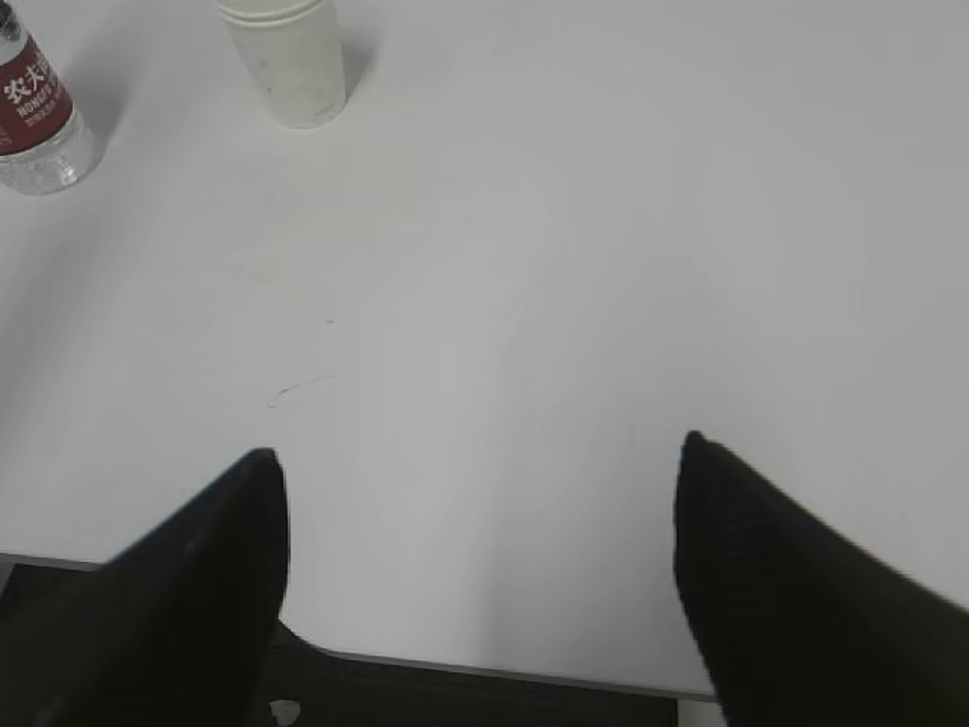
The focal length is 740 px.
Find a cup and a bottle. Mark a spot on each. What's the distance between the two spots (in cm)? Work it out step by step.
Cup: pixel (288, 38), depth ≈ 44.5 cm
Bottle: pixel (49, 150), depth ≈ 45.2 cm
Gap in the image plane ≈ 16.0 cm
Depth gap = 45.2 − 44.5 = 0.7 cm
Total distance = √(gap in the image plane² + depth gap²) = √(16.0² + 0.7²) = 16.0 cm
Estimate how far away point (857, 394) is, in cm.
36.7
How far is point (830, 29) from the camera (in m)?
0.538
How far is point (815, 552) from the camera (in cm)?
8.3
